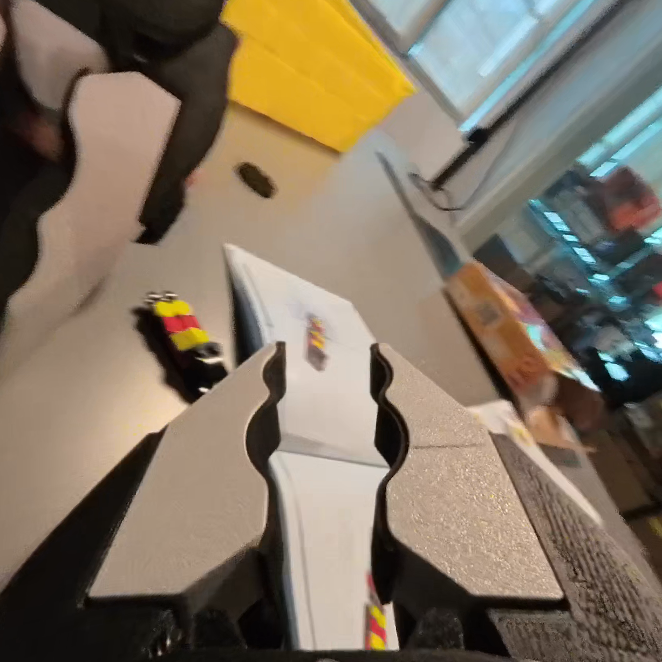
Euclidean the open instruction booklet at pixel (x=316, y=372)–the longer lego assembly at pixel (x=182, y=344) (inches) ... 3
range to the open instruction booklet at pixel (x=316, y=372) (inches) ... 8
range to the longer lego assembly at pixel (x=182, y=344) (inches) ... 7
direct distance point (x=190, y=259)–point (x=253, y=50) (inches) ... 9
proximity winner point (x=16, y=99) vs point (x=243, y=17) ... point (x=16, y=99)
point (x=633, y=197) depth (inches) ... 146
